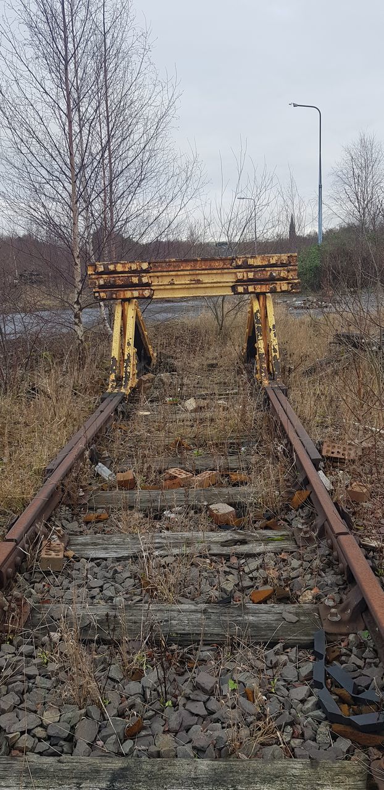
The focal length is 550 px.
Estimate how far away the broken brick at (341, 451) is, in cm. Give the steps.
Endpoints: (321, 449), (357, 454)
Real size ≈ 29.1 cm
Apparent size = sqrt((357 - 321)^2 + (454 - 449)^2) = 36 px
Distance from the camera = focal length * real size / apparent size = 550 * 29.1 / 36 = 444.6 cm
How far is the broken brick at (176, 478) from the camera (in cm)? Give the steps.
Endpoints: (163, 476), (194, 476)
Real size ≈ 23.7 cm
Apparent size = 194 - 163 = 31 px
Distance from the camera = focal length * real size / apparent size = 550 * 23.7 / 31 = 420.5 cm
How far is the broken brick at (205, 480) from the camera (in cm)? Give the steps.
Endpoints: (194, 479), (218, 479)
Real size ≈ 18.0 cm
Apparent size = 218 - 194 = 24 px
Distance from the camera = focal length * real size / apparent size = 550 * 18.0 / 24 = 412.5 cm
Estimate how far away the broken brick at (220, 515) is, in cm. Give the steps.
Endpoints: (209, 514), (236, 514)
Real size ≈ 17.9 cm
Apparent size = 236 - 209 = 27 px
Distance from the camera = focal length * real size / apparent size = 550 * 17.9 / 27 = 364.6 cm
